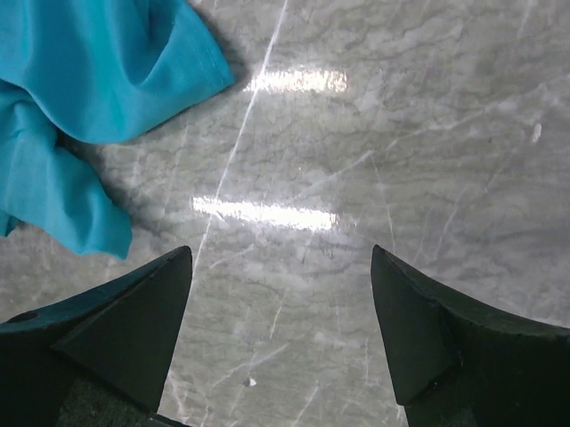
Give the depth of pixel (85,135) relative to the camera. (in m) 0.251
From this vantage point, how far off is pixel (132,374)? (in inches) 3.7
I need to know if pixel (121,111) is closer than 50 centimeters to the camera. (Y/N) Y.
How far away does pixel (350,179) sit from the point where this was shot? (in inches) 8.5
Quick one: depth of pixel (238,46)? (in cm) 22.0
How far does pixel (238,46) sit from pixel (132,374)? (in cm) 19.5
